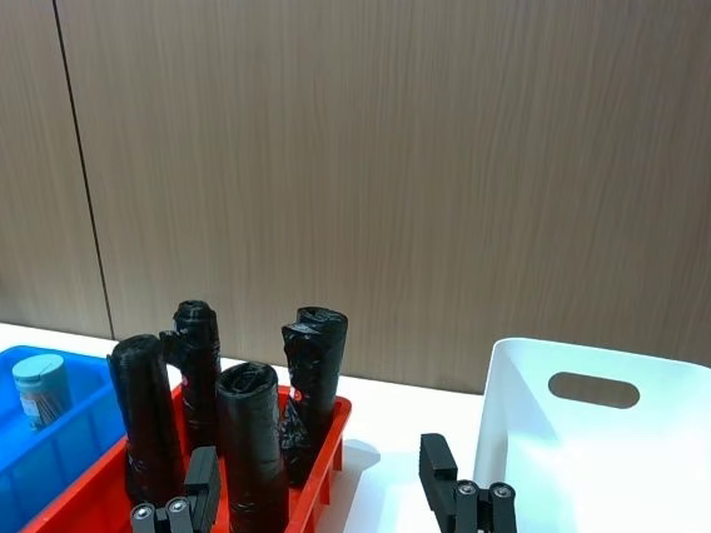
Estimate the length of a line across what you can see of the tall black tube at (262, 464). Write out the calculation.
Physical span ≈ 3.8 cm
Endpoints: (227, 468), (282, 463)
Apparent span = √((282 − 227)² + (468 − 463)²) = 55 px
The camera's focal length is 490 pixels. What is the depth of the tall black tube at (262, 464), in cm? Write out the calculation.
Distance from the camera = focal length × physical span / apparent span = 490 × 3.8 / 55 = 33.9 cm
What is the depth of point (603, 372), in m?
0.464
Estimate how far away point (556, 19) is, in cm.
44.6
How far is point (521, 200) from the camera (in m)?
0.511
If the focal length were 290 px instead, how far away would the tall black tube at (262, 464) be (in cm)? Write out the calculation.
Distance from the camera = focal length × physical span / apparent span = 290 × 3.8 / 55 = 20.0 cm
